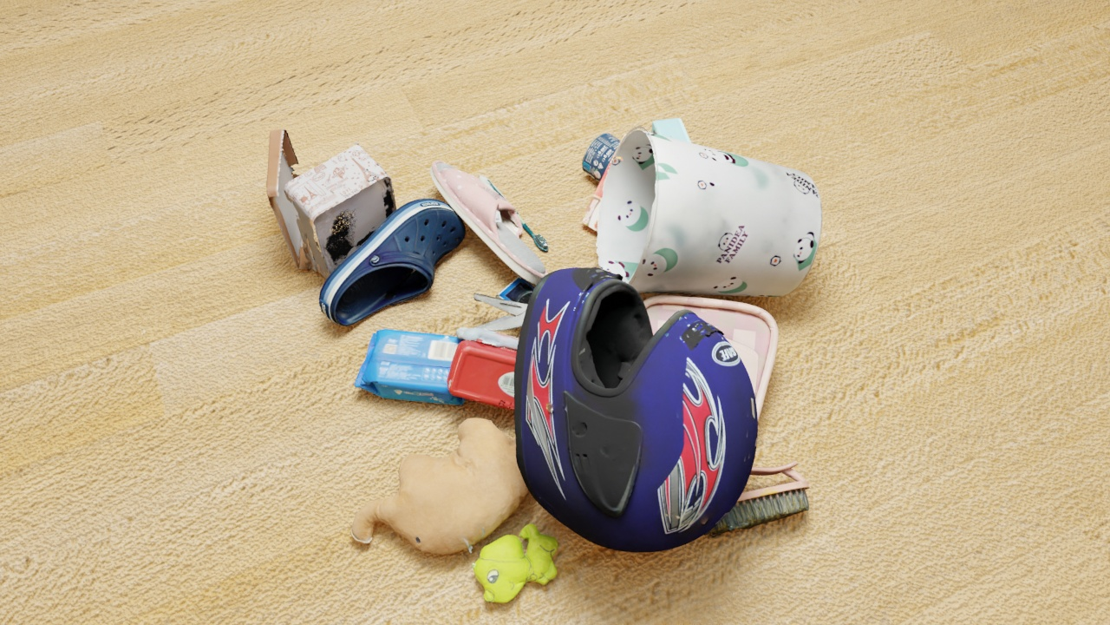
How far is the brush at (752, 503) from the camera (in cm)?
97.6
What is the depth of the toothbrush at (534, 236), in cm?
126.3
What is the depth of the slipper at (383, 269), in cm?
114.1
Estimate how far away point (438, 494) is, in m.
0.920
